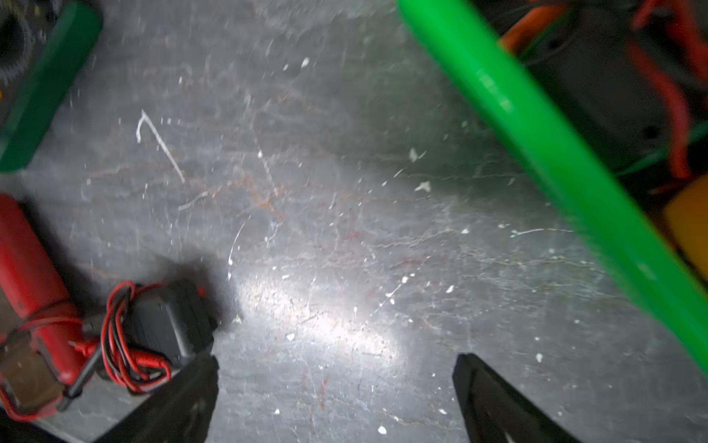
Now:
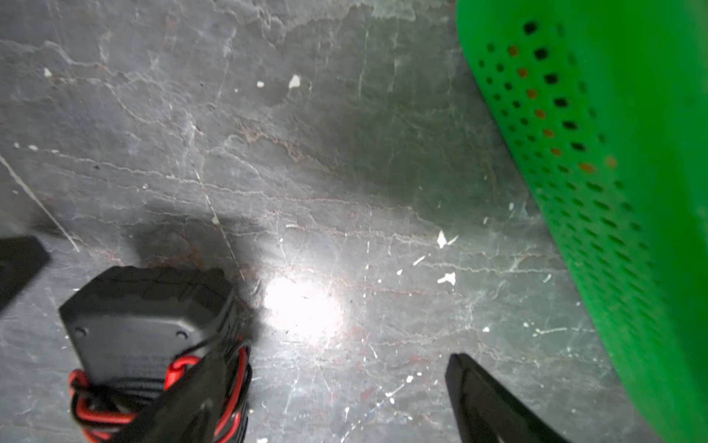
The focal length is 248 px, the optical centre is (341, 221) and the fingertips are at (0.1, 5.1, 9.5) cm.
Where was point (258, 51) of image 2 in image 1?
[284, 49]
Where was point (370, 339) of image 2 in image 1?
[367, 241]
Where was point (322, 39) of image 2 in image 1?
[320, 36]
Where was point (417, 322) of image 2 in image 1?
[404, 226]
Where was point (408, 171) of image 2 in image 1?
[381, 107]
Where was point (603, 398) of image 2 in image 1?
[607, 308]
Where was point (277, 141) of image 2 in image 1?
[296, 99]
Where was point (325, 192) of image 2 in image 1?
[327, 128]
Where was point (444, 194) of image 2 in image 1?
[410, 120]
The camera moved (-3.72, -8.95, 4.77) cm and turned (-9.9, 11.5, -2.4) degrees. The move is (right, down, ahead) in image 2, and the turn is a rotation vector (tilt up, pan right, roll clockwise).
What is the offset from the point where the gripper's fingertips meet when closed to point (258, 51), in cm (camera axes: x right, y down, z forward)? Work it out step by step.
Match in image 1: (284, 49)
Lens distortion: small, but non-square pixels can throw off triangulation
Depth ≈ 11.1 cm
Right of the camera ≈ -3.7 cm
Down from the camera ≈ -7.1 cm
From the fingertips = (right, down, depth) - fingertips = (-3.7, -7.1, 11.1) - (0.1, 5.1, 9.5) = (-3.8, -12.2, 1.6) cm
Between the fingers? no
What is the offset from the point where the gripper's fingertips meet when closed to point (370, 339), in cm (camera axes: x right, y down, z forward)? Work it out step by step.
Match in image 1: (367, 241)
Lens distortion: small
Corrected for the turn = (367, 241) rotated by (9.9, -11.5, 2.4) degrees = (317, 198)
Shift in y = 198 - 339 = -141 px
Pixels from centre = 198 - 221 = -23 px
Depth = (focal length · move down - pixels from centre · move ahead) / shift = (248 · (-8.95) - (-23) · 4.77) / (-141) = (-2219.6 - (-109.71)) / (-141) = -2109.89 / (-141) = 15.0 cm
Right of the camera ≈ 1.7 cm
Down from the camera ≈ 6.6 cm
From the fingertips = (right, down, depth) - fingertips = (1.7, 6.6, 15.0) - (0.1, 5.1, 9.5) = (1.6, 1.5, 5.5) cm
Between the fingers? no
